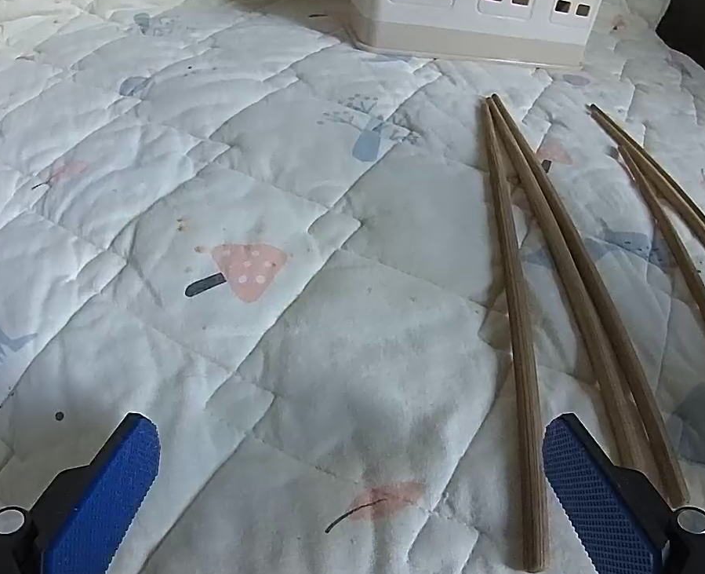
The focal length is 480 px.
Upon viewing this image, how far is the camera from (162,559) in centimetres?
10.6

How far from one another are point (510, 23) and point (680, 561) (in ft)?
1.097

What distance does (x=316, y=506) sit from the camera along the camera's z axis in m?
0.122

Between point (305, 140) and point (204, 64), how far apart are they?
0.107 metres

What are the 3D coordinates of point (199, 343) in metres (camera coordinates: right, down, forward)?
(-0.049, 0.018, 0.149)

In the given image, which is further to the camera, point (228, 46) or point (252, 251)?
point (228, 46)

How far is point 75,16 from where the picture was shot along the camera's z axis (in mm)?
309

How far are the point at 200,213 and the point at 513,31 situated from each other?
0.258 meters

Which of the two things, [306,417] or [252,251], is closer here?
[306,417]

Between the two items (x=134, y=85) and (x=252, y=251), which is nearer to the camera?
(x=252, y=251)

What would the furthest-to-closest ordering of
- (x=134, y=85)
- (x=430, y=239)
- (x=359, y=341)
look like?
(x=134, y=85) → (x=430, y=239) → (x=359, y=341)

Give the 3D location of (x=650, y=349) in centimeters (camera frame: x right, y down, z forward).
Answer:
(11.9, 2.5, 16.5)

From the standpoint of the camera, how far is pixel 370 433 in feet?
0.449

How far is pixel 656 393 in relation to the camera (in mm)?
153

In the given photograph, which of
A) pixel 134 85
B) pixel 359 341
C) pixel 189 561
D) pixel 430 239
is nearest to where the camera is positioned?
pixel 189 561

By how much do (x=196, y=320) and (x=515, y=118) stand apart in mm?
212

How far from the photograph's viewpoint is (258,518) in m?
0.117

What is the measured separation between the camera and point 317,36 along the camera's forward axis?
307mm

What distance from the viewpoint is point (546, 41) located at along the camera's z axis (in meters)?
0.308

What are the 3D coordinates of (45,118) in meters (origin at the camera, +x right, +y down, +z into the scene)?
(-0.175, -0.096, 0.224)

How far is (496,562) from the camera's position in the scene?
4.51 inches

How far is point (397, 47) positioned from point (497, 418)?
0.257m

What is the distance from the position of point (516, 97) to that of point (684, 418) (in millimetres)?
216
